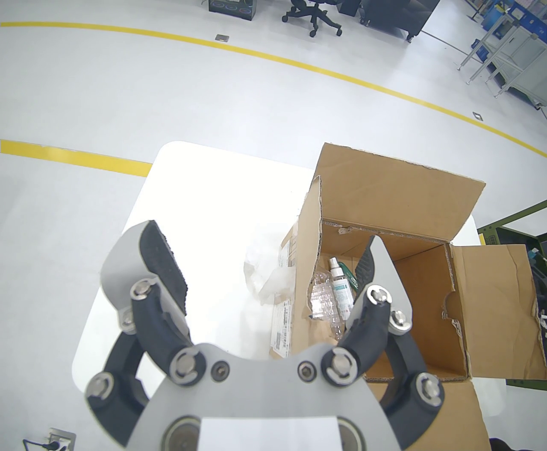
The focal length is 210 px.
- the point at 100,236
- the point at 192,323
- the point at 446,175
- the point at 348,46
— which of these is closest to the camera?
the point at 446,175

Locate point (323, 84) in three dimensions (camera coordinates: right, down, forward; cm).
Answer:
(50.6, -127.6, 177.4)

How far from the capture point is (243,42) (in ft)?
5.941

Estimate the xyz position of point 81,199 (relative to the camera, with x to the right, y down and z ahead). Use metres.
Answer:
(-0.989, -0.147, 1.041)

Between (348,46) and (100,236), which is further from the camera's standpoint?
(348,46)

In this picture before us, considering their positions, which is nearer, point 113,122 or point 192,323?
point 192,323

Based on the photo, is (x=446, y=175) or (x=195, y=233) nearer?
(x=446, y=175)

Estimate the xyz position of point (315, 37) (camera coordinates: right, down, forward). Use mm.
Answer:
(519, -2029, 2072)

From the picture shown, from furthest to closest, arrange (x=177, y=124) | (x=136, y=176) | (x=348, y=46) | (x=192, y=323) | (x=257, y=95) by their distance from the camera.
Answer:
(x=348, y=46) → (x=257, y=95) → (x=177, y=124) → (x=136, y=176) → (x=192, y=323)

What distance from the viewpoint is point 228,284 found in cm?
43.9

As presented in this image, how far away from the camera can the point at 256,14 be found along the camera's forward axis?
2.057 m

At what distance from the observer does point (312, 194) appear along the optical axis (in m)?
0.246

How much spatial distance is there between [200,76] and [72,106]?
35.94 inches

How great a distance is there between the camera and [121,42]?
155.2cm

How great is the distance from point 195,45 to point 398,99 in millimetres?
1957

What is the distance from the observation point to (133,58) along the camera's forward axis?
1504mm

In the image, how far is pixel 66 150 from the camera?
3.691 ft

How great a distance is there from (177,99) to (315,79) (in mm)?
1204

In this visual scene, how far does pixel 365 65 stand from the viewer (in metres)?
2.041

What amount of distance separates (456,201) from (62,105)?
2056mm

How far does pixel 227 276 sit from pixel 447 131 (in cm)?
255.1

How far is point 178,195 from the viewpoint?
496 mm

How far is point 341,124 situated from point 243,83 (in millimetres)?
849
